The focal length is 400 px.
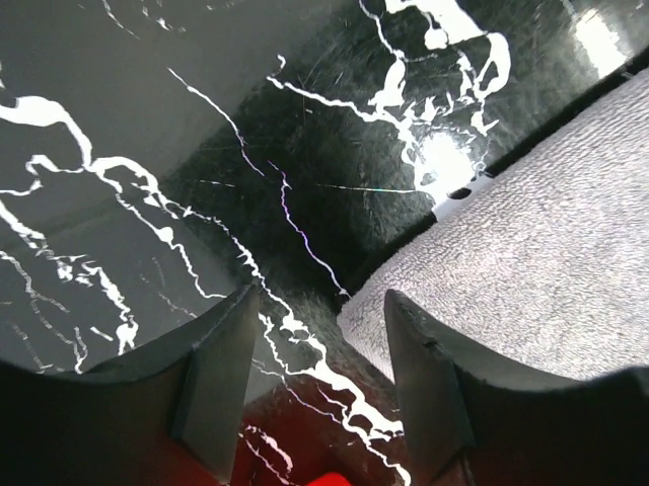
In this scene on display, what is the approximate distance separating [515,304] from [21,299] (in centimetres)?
22.6

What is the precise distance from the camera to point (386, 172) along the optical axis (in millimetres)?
161

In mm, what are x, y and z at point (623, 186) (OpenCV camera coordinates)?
(114, -23, 150)

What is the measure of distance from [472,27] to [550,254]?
93mm

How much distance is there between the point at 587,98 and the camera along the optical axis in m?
0.149

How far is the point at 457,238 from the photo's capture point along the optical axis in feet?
0.528

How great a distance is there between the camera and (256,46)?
14.8 cm

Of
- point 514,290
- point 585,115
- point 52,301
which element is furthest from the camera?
point 52,301

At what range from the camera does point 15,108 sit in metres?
0.159

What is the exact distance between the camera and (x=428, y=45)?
0.146 meters

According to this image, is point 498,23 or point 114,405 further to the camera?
point 498,23

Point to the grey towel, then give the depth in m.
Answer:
[537, 243], 0.158 m

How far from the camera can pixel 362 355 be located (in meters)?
0.183

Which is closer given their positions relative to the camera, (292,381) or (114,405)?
(114,405)

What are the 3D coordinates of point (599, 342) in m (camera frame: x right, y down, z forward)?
(0.120, 0.042, 0.172)

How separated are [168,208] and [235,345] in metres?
0.083

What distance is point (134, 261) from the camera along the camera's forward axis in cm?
17.8

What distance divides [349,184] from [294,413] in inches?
4.68
